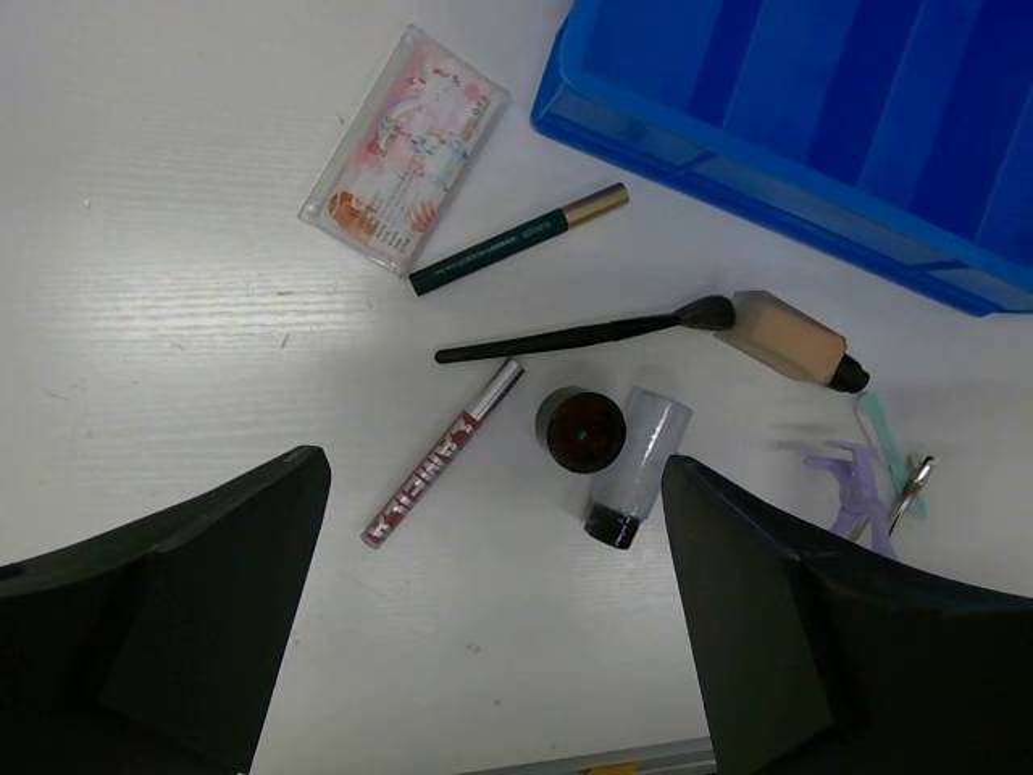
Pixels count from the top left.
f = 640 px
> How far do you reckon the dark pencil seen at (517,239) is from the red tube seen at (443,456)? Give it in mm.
126 mm
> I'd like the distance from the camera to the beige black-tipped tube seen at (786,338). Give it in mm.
368 mm
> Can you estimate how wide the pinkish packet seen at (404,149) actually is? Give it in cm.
6.3 cm
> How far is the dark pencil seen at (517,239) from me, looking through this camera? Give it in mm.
347 mm
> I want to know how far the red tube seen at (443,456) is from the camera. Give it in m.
0.354 m
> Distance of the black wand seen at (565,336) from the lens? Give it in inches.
14.2 in
